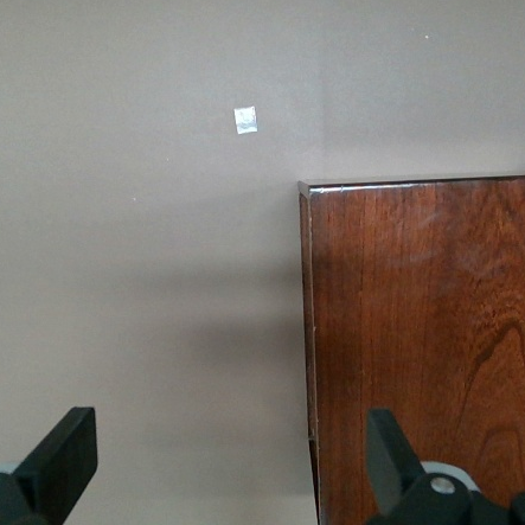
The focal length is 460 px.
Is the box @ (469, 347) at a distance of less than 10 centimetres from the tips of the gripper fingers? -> No
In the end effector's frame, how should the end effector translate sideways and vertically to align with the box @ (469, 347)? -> Right by 17.6 centimetres; down by 3.6 centimetres
